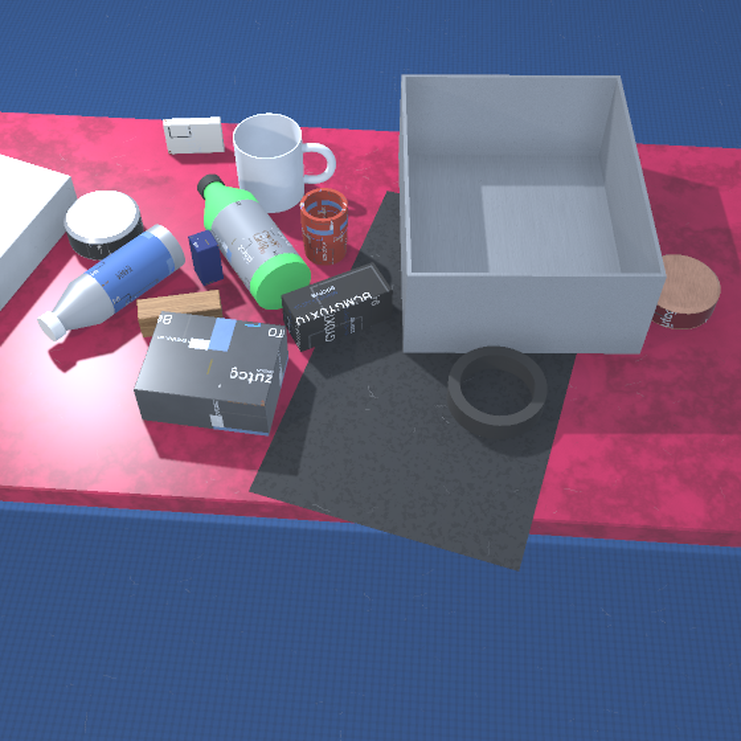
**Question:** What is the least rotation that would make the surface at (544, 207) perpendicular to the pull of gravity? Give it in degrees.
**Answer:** 0

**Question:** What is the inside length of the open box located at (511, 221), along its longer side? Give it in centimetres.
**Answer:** 30.1

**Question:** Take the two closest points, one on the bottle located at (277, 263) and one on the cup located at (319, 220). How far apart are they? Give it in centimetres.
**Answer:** 2.1

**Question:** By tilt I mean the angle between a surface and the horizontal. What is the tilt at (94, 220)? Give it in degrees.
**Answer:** 0

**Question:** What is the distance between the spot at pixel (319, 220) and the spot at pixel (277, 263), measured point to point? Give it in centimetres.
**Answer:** 7.3

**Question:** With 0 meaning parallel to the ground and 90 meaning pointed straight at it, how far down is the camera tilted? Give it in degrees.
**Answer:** 53

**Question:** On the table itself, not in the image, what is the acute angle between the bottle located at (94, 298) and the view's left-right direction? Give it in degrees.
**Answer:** 47

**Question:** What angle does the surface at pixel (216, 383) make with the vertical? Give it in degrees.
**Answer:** 90

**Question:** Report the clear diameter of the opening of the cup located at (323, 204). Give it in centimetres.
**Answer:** 4.3

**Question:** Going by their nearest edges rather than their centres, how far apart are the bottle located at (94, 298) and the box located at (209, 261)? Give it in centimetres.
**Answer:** 0.8

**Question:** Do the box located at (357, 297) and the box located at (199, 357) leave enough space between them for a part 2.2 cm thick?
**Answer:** nope

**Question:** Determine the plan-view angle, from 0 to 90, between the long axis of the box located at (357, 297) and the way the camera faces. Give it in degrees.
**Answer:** 63

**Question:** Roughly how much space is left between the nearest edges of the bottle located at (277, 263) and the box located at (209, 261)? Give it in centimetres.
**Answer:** 0.5

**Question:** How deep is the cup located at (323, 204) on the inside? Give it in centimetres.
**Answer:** 6.9

